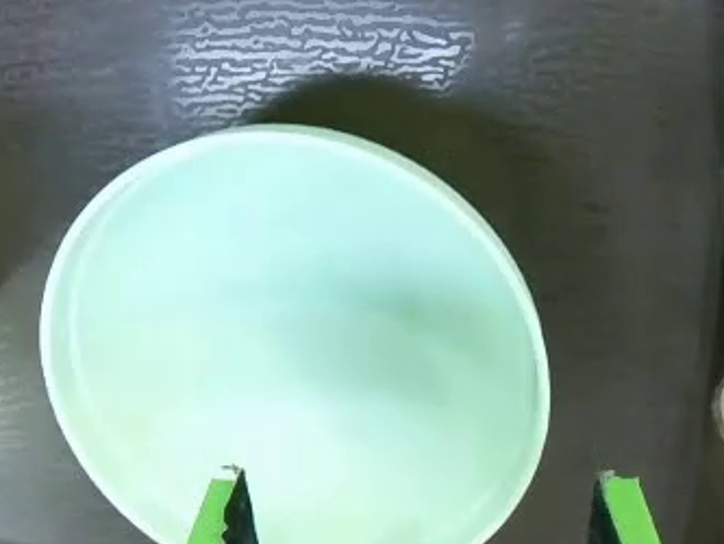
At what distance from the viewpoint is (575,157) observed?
19.0 cm

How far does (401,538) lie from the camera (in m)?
0.181

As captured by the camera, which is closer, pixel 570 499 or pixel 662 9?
pixel 662 9

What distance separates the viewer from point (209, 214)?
6.70 inches

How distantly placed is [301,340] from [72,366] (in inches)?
2.16

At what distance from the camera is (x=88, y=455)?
7.11 inches

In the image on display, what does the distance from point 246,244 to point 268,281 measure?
11 mm

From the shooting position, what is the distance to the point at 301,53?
19.0cm

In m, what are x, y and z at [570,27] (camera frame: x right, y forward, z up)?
(0.049, 0.178, 0.058)

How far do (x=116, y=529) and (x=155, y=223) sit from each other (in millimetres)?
147

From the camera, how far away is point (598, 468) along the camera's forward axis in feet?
0.729

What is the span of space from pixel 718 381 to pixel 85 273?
16.6 centimetres

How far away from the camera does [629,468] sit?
22.1cm

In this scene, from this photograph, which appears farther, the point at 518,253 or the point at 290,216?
the point at 518,253

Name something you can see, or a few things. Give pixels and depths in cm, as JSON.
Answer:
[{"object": "bowl", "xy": [296, 362], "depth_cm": 19.2}]

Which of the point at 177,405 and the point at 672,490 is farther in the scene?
the point at 672,490

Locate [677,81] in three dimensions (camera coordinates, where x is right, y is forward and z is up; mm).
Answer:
(76, 179, 47)

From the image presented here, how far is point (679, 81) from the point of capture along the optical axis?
17.9 centimetres
